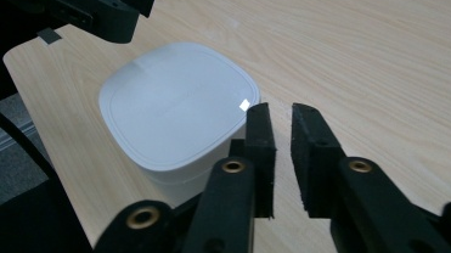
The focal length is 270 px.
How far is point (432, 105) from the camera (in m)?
0.27
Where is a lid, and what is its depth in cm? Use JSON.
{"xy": [178, 96], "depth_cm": 14.0}
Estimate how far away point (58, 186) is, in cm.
34.4
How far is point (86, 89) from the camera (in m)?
0.32
